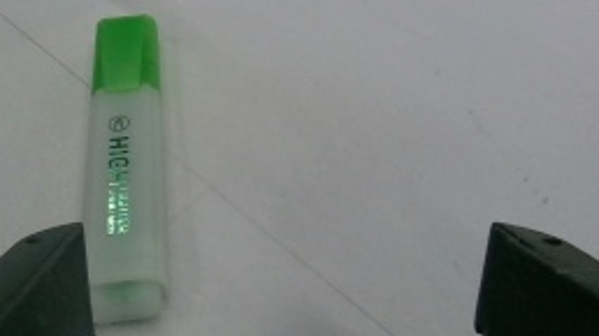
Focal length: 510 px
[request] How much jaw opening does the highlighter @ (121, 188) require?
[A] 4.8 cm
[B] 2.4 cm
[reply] B
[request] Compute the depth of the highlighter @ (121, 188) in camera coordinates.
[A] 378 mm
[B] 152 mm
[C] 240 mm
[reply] B
